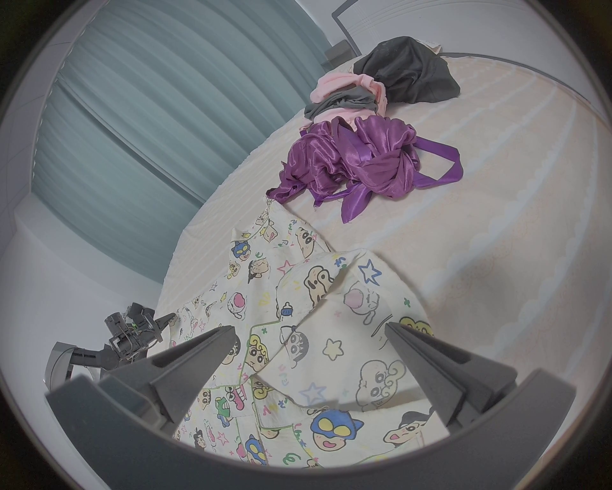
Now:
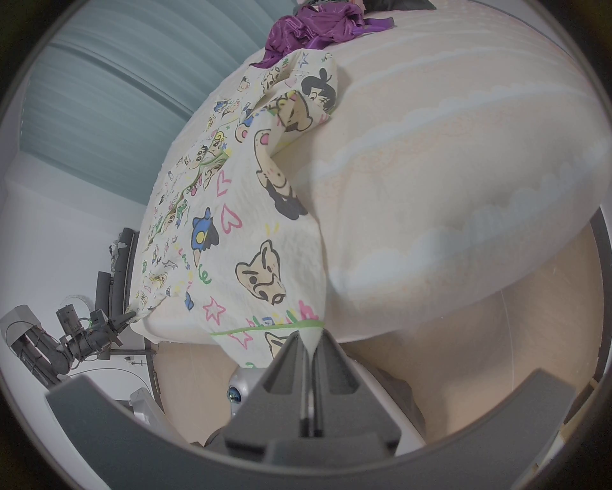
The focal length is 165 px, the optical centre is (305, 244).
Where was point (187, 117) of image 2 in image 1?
[198, 204]
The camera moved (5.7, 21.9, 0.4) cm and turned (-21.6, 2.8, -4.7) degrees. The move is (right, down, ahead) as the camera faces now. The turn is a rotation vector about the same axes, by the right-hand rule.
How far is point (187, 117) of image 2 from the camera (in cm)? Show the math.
Match in image 1: (198, 204)
Lens distortion: too large to triangulate
Estimated depth ≈ 106.0 cm
